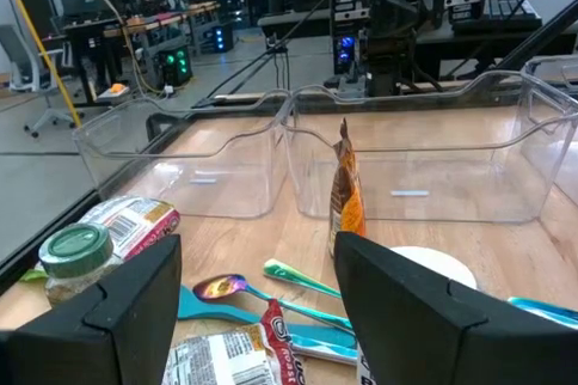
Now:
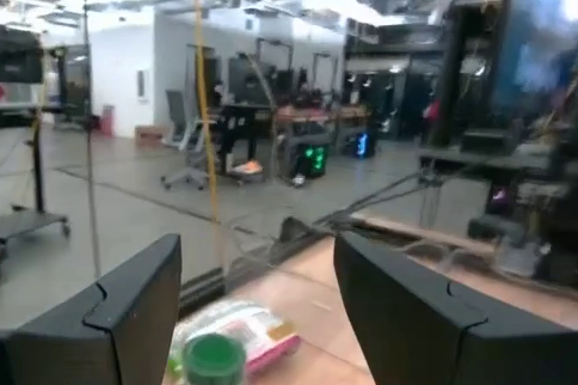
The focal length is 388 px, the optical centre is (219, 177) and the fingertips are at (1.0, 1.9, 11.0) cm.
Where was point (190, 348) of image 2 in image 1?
[49, 243]
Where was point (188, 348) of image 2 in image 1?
[46, 246]
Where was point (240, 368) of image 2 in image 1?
[104, 243]
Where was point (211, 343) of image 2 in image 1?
[71, 233]
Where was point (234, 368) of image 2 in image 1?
[97, 247]
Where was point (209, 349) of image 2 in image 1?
[69, 239]
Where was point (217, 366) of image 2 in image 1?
[78, 250]
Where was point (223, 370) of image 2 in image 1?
[85, 251]
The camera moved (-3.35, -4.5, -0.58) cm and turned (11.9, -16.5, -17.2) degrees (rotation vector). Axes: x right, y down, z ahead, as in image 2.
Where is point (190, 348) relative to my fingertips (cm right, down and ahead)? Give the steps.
Match in image 1: (49, 243)
Lens distortion: small
Corrected for the turn = (49, 243) rotated by (-11.9, 16.5, 17.2) degrees = (142, 284)
Shift in y = 284 - 348 = -64 px
Pixels from centre = 284 - 177 = 107 px
Depth = (focal length × move down - pixels from centre × move ahead) / shift = (388 × (-4.5) - 107 × (-0.58)) / (-64) = (-1746 - (-62.06)) / (-64) = -1683.94 / (-64) = 26.3 cm
Right of the camera = (x - centre x) × depth / focal length = (190 - 219) × 26.3 / 388 = -2.0 cm
Down from the camera = (y - centre y) × depth / focal length = (348 - 177) × 26.3 / 388 = 11.6 cm
Offset = (right, down, depth) - fingertips = (-2.0, 11.6, 26.3) - (1.0, 1.9, 11.0) = (-3.0, 9.7, 15.3) cm
Between the fingers? no
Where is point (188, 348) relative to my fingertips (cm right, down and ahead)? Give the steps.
Match in image 1: (46, 246)
Lens distortion: small
Corrected for the turn = (46, 246) rotated by (-11.9, 16.5, 17.2) degrees = (138, 286)
Shift in y = 286 - 348 = -62 px
Pixels from centre = 286 - 177 = 109 px
Depth = (focal length × move down - pixels from centre × move ahead) / shift = (388 × (-4.5) - 109 × (-0.58)) / (-62) = (-1746 - (-63.22)) / (-62) = -1682.78 / (-62) = 27.1 cm
Right of the camera = (x - centre x) × depth / focal length = (188 - 219) × 27.1 / 388 = -2.2 cm
Down from the camera = (y - centre y) × depth / focal length = (348 - 177) × 27.1 / 388 = 11.9 cm
Offset = (right, down, depth) - fingertips = (-2.2, 11.9, 27.1) - (1.0, 1.9, 11.0) = (-3.2, 10.0, 16.1) cm
Between the fingers? no
